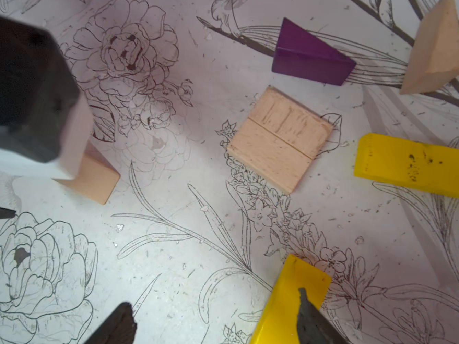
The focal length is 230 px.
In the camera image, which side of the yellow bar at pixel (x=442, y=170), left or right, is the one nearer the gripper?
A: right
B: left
B
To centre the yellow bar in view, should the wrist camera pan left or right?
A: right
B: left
A
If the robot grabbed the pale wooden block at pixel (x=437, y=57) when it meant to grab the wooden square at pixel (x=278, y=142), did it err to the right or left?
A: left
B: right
B
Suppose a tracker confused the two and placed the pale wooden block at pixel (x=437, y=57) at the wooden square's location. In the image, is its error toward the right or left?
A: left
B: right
A
